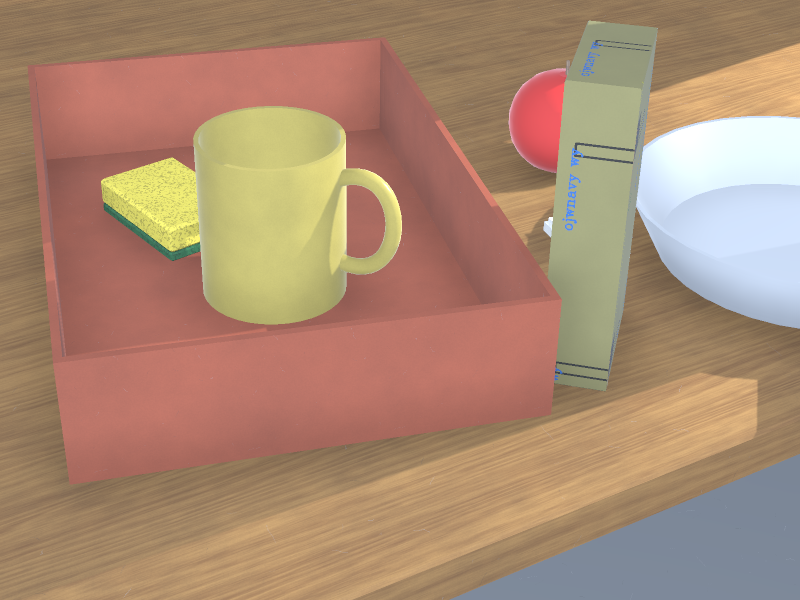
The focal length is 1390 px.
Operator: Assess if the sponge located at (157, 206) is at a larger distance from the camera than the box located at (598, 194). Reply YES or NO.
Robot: YES
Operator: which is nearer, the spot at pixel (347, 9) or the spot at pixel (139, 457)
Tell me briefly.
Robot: The nearer one is the spot at pixel (139, 457).
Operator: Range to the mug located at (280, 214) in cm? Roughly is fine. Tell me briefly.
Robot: About 79 centimeters from the camera.
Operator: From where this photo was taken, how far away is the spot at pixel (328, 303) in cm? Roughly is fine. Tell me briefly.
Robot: I'd say 84 centimeters.
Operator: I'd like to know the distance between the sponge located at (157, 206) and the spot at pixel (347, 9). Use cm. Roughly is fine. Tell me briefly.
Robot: Straight line: 46 centimeters.
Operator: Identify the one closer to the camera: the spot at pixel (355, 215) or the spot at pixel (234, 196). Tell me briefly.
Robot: It looks like the spot at pixel (234, 196) is nearer.
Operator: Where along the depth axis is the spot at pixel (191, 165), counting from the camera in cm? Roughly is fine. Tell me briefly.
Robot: The depth is 101 centimeters.
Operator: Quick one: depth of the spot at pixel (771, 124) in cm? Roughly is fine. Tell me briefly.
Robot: 100 centimeters, roughly.
